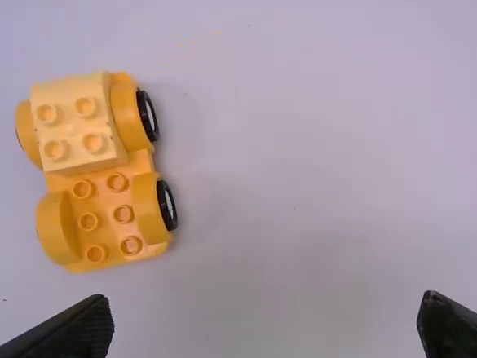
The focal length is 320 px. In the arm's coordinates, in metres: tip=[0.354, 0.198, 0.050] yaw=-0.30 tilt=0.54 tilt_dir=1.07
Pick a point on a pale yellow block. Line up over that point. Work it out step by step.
Pale yellow block: at (75, 122)
Going straight down, the gripper lands at: (247, 268)
Offset right in the image: about -0.077 m
Offset up in the image: about 0.070 m
Image right, in the arm's axes = (cos(yaw), sin(yaw)) = (cos(-0.30), sin(-0.30)) = (0.955, -0.296)
Image up, in the arm's axes = (-sin(yaw), cos(yaw)) = (0.296, 0.955)
Move = offset right * image right + offset up * image up = -0.077 * (0.955, -0.296) + 0.070 * (0.296, 0.955) = (-0.053, 0.090) m
New position = tip + move = (0.354, 0.198) + (-0.053, 0.090) = (0.301, 0.288) m
Distance to move = sqrt((-0.053)^2 + 0.090^2) = 0.104 m
Lined up before moving (within 0.02 m)? 0.104 >= 0.02, so no
